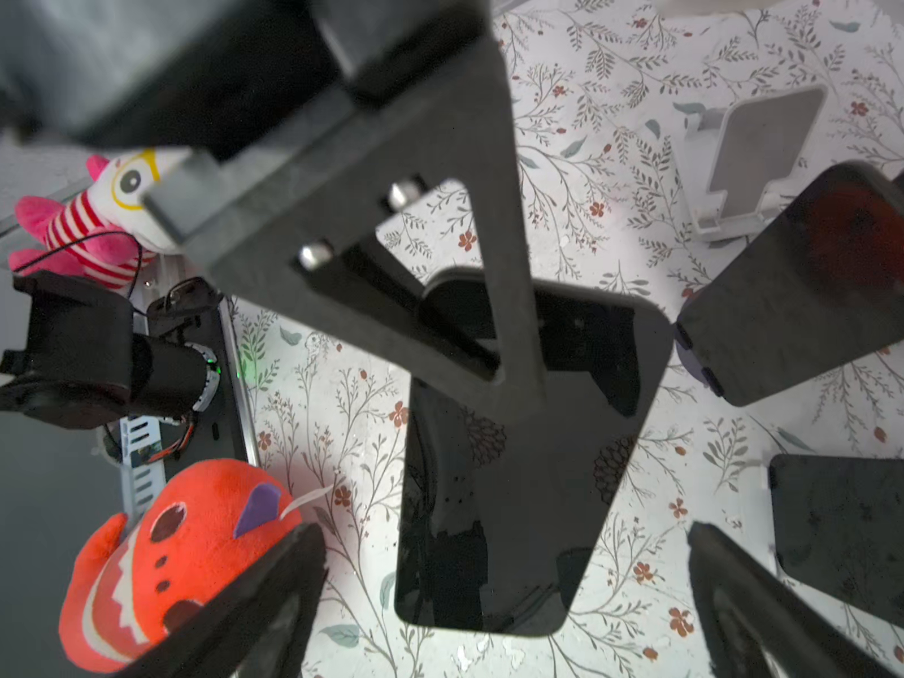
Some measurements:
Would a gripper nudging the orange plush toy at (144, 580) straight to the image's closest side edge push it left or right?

Left.

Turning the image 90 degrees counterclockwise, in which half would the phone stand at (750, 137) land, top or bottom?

Top.

